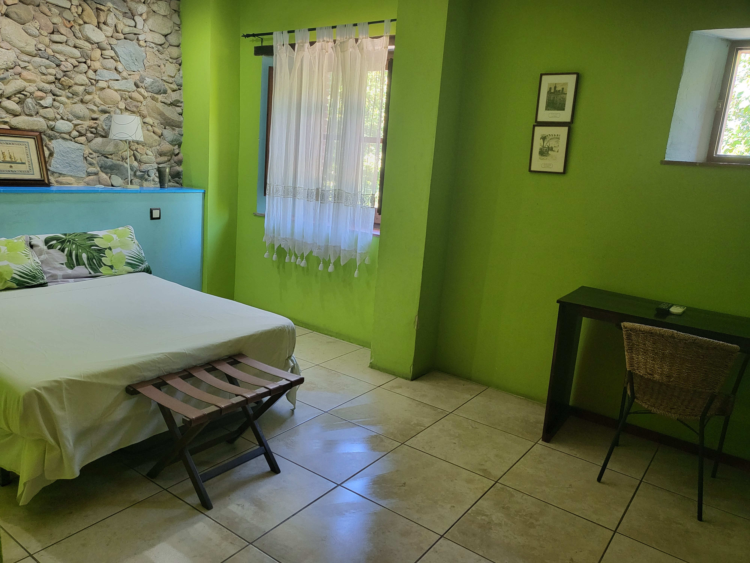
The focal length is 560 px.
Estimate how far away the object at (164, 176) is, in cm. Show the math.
Opposite edges: (163, 165), (163, 188)
Physical span ≈ 18.0 cm
Span in pixels = 188 − 165 = 23 px
Distance = focal length × physical span / span in pixels = 560 × 18.0 / 23 = 438.3 cm
